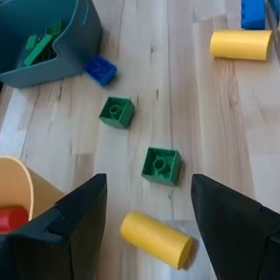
To pick up the yellow cylinder located at (155, 238), how wide is it across? Tell me briefly.
=> Approximately 1.2 in.
When you look at this picture and think about how far things are from the camera, which would you say is nearer, the yellow cylinder located at (155, 238) or the green square block located at (161, 165)? Tell me briefly.
=> The yellow cylinder is in front.
Distance between the green square block located at (161, 165) and the yellow cylinder located at (155, 238) please
Tell me briefly.
=> approx 3.0 in
